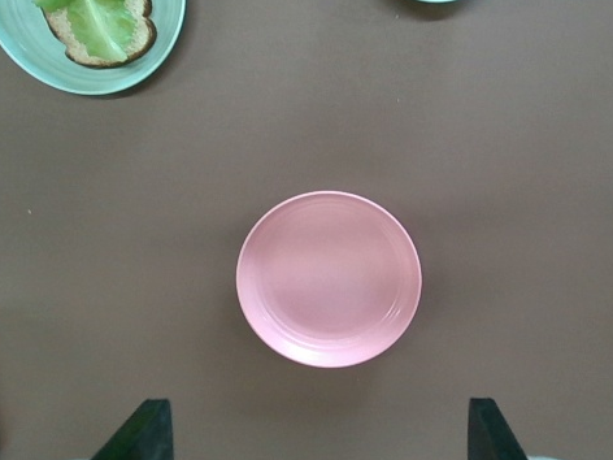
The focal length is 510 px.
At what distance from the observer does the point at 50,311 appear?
23.72 inches

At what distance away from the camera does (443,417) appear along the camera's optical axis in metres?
0.590

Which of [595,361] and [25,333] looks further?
[25,333]

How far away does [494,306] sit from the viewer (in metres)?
0.553

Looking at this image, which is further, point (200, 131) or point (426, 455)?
point (426, 455)

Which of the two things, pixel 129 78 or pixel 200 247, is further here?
pixel 200 247

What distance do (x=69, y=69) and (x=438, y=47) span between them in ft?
1.230

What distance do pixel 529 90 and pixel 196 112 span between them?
0.347 metres

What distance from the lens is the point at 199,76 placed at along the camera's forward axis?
1.730ft

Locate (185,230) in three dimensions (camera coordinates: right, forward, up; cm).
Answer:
(-13.2, 56.7, -0.1)

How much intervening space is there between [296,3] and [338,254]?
263 mm

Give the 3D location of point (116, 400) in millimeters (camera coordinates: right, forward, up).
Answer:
(-224, 622, -203)

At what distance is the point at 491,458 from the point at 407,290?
427 millimetres

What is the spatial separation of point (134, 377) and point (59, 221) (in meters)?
0.198

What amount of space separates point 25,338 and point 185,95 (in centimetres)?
34.1

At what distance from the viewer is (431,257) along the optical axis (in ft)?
1.800

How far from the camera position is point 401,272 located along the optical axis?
541mm

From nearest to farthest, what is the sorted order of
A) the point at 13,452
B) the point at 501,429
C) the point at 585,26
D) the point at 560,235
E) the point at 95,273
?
the point at 501,429 → the point at 585,26 → the point at 560,235 → the point at 95,273 → the point at 13,452

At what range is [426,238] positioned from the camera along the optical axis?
1.785 ft

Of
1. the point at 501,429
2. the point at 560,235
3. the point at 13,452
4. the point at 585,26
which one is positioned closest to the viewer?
the point at 501,429

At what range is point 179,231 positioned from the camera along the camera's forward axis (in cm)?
56.7

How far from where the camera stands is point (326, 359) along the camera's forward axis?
1.861ft

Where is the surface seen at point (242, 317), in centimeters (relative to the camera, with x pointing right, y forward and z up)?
(-7.2, 58.4, -10.0)
